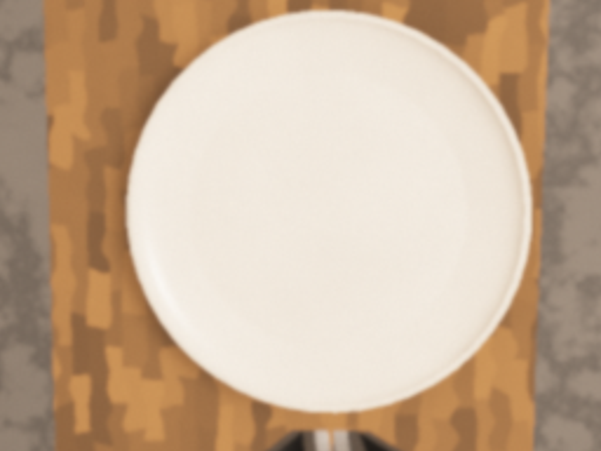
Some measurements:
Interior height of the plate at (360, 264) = 1.1 centimetres
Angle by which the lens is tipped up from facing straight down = 9 deg
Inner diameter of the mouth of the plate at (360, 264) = 18.5 centimetres
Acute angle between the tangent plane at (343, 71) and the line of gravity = 82 deg
